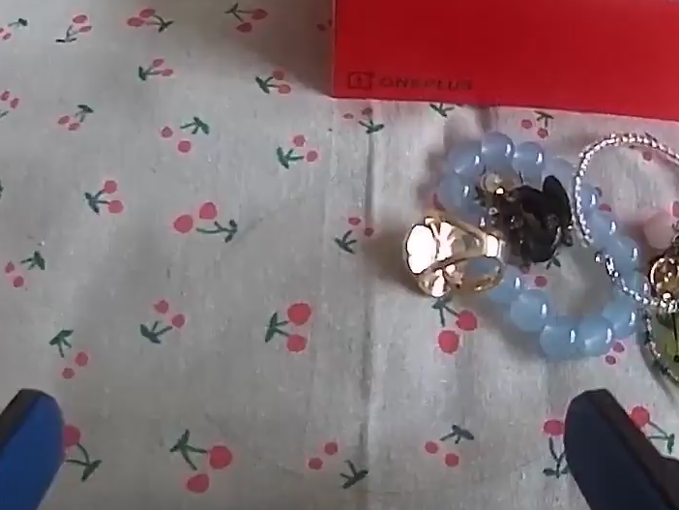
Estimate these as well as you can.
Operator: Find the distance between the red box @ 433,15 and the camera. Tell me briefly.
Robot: Its depth is about 6.3 inches.
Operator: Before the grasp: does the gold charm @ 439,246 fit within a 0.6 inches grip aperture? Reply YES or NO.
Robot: NO
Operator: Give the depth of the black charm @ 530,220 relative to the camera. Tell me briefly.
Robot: I'd say 6.6 inches.
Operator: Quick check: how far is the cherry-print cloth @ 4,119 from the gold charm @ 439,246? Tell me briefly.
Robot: Somewhere around 6.0 inches.
